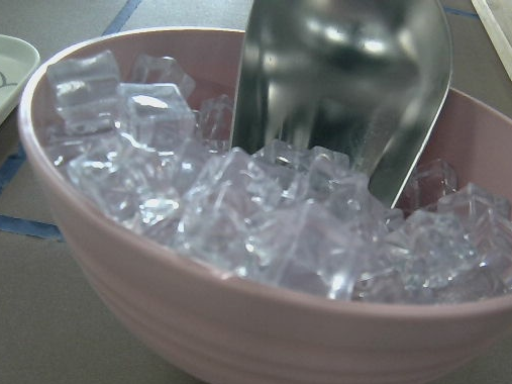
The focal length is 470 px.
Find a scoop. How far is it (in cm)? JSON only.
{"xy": [347, 76], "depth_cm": 21.8}
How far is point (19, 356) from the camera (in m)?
0.205
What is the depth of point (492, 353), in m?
0.245
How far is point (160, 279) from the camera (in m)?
0.110
